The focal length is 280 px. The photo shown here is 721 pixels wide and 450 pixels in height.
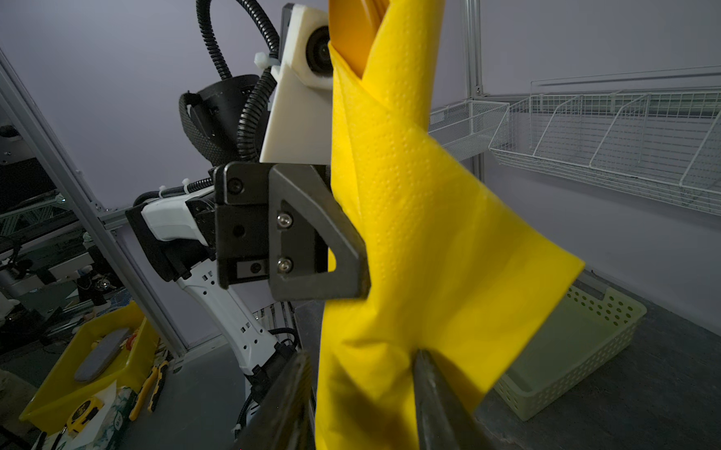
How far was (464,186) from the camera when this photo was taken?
74 mm

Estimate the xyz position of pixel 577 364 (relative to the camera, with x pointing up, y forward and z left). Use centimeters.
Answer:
(-20.4, 44.3, -34.0)

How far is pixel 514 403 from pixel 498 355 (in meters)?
0.492

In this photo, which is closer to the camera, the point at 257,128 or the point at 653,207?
the point at 257,128

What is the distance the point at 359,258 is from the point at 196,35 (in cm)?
68.9

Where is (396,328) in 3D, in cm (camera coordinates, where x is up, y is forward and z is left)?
(-3.0, 8.7, -1.1)

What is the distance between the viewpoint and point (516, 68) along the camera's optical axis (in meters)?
0.697

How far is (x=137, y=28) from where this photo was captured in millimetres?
516

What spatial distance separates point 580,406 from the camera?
1.536 feet

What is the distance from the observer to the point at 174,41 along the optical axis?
0.542 meters

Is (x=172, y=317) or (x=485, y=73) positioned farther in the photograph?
(x=485, y=73)

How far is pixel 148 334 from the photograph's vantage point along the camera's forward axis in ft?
2.479

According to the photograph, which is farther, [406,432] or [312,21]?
[312,21]

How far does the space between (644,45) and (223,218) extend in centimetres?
72.5

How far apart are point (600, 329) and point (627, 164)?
1.038 feet

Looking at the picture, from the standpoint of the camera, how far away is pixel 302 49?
0.406 ft

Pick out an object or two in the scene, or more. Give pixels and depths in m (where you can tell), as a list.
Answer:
- pale green perforated basket [571,356]
- spoon bowl [348,19]: 0.090 m

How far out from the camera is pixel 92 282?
961 mm
